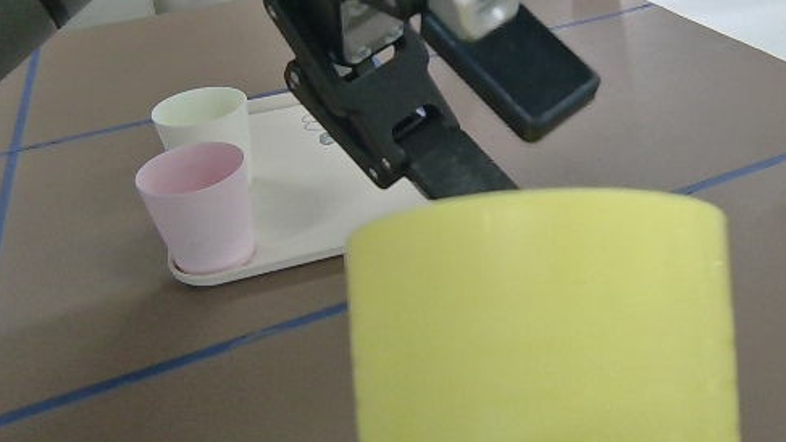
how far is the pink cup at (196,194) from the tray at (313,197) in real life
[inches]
roughly 5.8 inches

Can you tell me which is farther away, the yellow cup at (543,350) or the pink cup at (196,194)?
the pink cup

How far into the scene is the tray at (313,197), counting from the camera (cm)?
roughly 65.4 centimetres

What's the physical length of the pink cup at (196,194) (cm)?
roughly 9.7 centimetres

